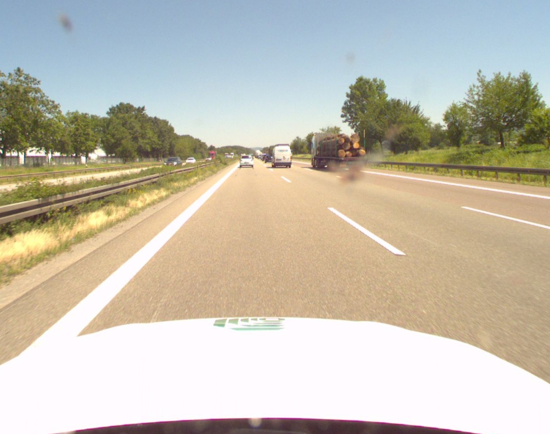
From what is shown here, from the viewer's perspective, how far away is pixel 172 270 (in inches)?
233

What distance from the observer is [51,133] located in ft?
228

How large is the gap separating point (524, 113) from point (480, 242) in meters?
32.4

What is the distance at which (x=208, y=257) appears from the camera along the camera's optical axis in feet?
21.9

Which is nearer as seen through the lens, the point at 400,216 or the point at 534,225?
the point at 534,225

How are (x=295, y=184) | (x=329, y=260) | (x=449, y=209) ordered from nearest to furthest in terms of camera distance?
(x=329, y=260) → (x=449, y=209) → (x=295, y=184)

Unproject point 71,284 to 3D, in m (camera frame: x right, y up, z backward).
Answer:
(-2.44, -0.78, -5.26)

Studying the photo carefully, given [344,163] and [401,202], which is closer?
[401,202]

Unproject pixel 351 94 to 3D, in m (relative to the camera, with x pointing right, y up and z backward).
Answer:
(12.69, 20.45, -72.41)

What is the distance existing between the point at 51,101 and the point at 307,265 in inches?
2921

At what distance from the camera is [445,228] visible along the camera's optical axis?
9.24 metres

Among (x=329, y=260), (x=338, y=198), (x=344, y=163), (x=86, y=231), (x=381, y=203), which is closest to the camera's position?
(x=329, y=260)

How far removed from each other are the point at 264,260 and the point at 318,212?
530cm

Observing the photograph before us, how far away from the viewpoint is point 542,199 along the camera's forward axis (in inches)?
584

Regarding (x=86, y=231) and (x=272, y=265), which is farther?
(x=86, y=231)

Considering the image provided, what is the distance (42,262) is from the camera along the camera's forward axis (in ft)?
21.2

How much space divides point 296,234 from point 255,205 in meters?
4.75

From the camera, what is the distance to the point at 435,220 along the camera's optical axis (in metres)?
10.3

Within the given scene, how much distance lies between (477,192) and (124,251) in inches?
566

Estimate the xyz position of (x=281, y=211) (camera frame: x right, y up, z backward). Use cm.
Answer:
(14, 18, -1183)

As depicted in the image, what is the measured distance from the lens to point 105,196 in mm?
12644

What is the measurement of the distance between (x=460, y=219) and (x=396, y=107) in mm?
50891

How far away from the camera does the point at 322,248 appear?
286 inches
